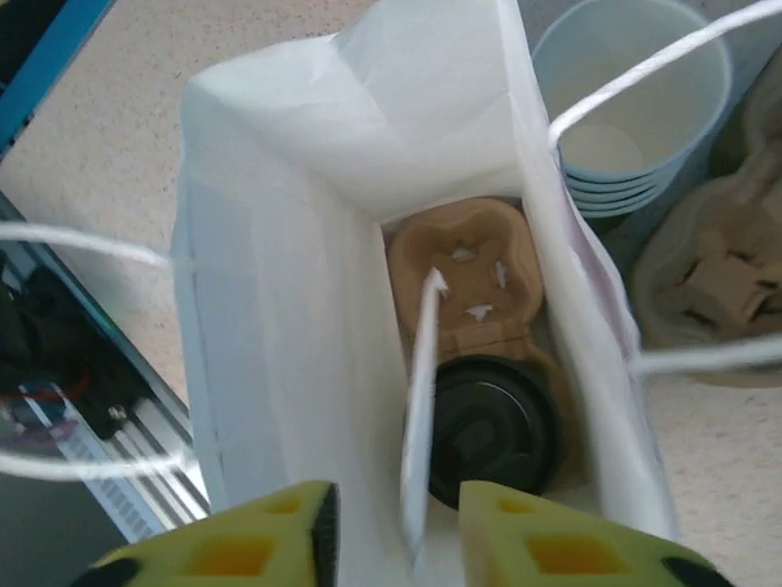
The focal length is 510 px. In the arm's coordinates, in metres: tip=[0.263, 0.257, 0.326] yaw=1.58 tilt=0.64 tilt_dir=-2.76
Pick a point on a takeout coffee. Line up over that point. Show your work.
Takeout coffee: pixel (497, 429)
Going straight down, the gripper lands at: (485, 422)
Offset right in the picture ≈ 0.007 m
Offset up in the picture ≈ -0.003 m
Picture right, in the arm's axes = (cos(yaw), sin(yaw)) = (cos(1.58), sin(1.58)) = (-0.009, 1.000)
Picture up, in the arm's axes = (-sin(yaw), cos(yaw)) = (-1.000, -0.009)
Move = offset right * picture right + offset up * picture up = 0.007 * (-0.009, 1.000) + (-0.003) * (-1.000, -0.009) = (0.003, 0.007) m
Target = tip + move = (0.263, 0.257) + (0.003, 0.007) = (0.266, 0.264) m
Distance to move = sqrt(0.003^2 + 0.007^2) = 0.008 m
Lined up before moving (within 0.02 m)? 0.008 < 0.02, so yes
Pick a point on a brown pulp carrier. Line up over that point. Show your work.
Brown pulp carrier: pixel (462, 266)
Going straight down, the gripper lands at: (485, 422)
Offset right in the picture ≈ -0.025 m
Offset up in the picture ≈ 0.115 m
Picture right, in the arm's axes = (cos(yaw), sin(yaw)) = (cos(1.58), sin(1.58)) = (-0.009, 1.000)
Picture up, in the arm's axes = (-sin(yaw), cos(yaw)) = (-1.000, -0.009)
Move = offset right * picture right + offset up * picture up = -0.025 * (-0.009, 1.000) + 0.115 * (-1.000, -0.009) = (-0.115, -0.026) m
Target = tip + move = (0.263, 0.257) + (-0.115, -0.026) = (0.148, 0.231) m
Distance to move = sqrt((-0.115)^2 + (-0.026)^2) = 0.118 m
Lined up before moving (within 0.02 m)? 0.118 >= 0.02, so no
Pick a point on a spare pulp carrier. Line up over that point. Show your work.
Spare pulp carrier: pixel (724, 272)
Going straight down, the gripper lands at: (485, 422)
Offset right in the picture ≈ 0.143 m
Offset up in the picture ≈ 0.088 m
Picture right, in the arm's axes = (cos(yaw), sin(yaw)) = (cos(1.58), sin(1.58)) = (-0.009, 1.000)
Picture up, in the arm's axes = (-sin(yaw), cos(yaw)) = (-1.000, -0.009)
Move = offset right * picture right + offset up * picture up = 0.143 * (-0.009, 1.000) + 0.088 * (-1.000, -0.009) = (-0.089, 0.142) m
Target = tip + move = (0.263, 0.257) + (-0.089, 0.142) = (0.174, 0.399) m
Distance to move = sqrt((-0.089)^2 + 0.142^2) = 0.168 m
Lined up before moving (within 0.02 m)? 0.168 >= 0.02, so no
